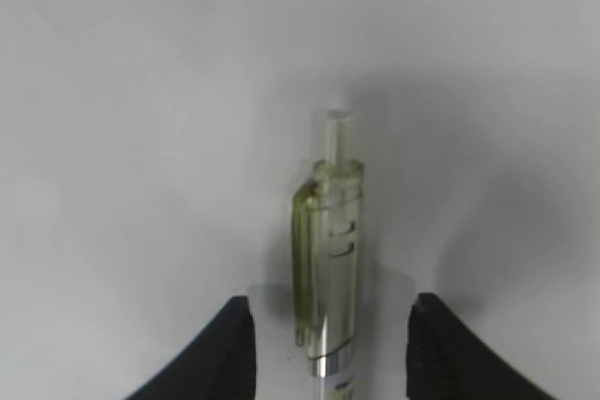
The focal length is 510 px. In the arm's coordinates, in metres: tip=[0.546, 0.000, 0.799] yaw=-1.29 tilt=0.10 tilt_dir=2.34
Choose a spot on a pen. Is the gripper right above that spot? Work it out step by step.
Pen: at (332, 316)
Spot straight below the gripper: (328, 310)
Error right in the image ≈ 0.002 m
Error up in the image ≈ 0.003 m
Image right, in the arm's axes = (cos(yaw), sin(yaw)) = (cos(-1.29), sin(-1.29)) = (0.277, -0.961)
Image up, in the arm's axes = (-sin(yaw), cos(yaw)) = (0.961, 0.277)
Move = error right · image right + error up · image up = 0.002 · (0.277, -0.961) + 0.003 · (0.961, 0.277) = (0.003, -0.001) m
Goal = tip + move = (0.546, 0.000) + (0.003, -0.001) = (0.549, -0.001) m
Length of the move = √(0.003² + (-0.001)²) = 0.003 m
Lined up (within 0.02 m)? 0.003 < 0.02, so yes
